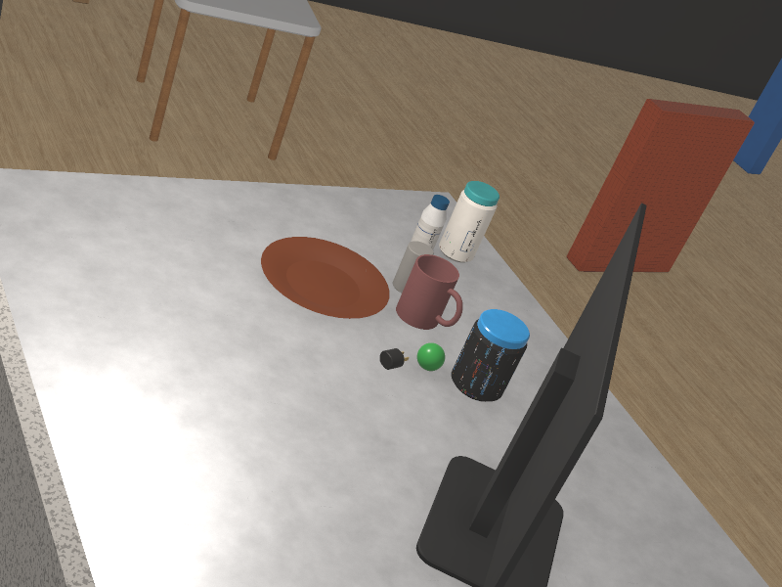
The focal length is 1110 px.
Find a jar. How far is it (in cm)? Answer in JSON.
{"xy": [490, 355], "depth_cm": 161.9}
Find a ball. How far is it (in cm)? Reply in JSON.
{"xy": [430, 356], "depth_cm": 166.2}
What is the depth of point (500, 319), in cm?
164.6
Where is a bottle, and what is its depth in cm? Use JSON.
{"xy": [432, 221], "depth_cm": 192.2}
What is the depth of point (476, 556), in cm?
138.8
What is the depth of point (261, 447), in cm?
143.1
